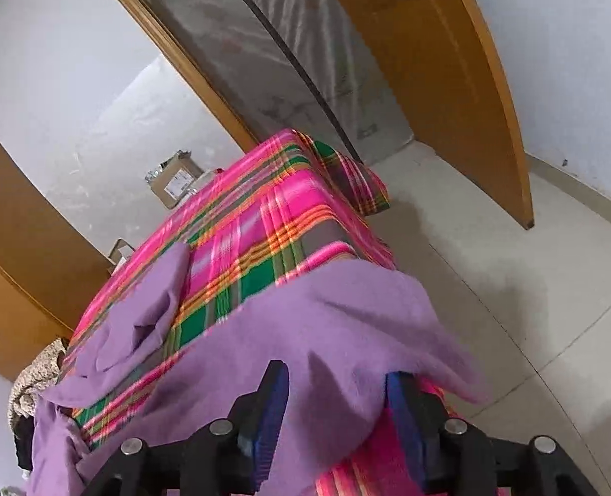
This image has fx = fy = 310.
Prompt: Could you estimate how far the surface at (320, 91) is from the camera?
a) 0.714 m
b) 1.537 m
Response: b

Prompt: Where along the depth axis is the surface at (556, 214), counting from the camera?
a) 1.660 m
b) 3.311 m
c) 0.832 m
Response: c

Prompt: How far is the surface at (251, 147) from me, looking through this camera?
a) 0.419 m
b) 1.360 m
c) 0.919 m
d) 0.621 m
Response: b

Prompt: Which is the closer of the two, the surface at (366, 112) or the surface at (354, 374)?
a) the surface at (366, 112)
b) the surface at (354, 374)
Response: b

Prompt: Judge whether the surface at (174, 388) lies more than 0.09 m away from the camera.
a) Yes
b) No
Response: a

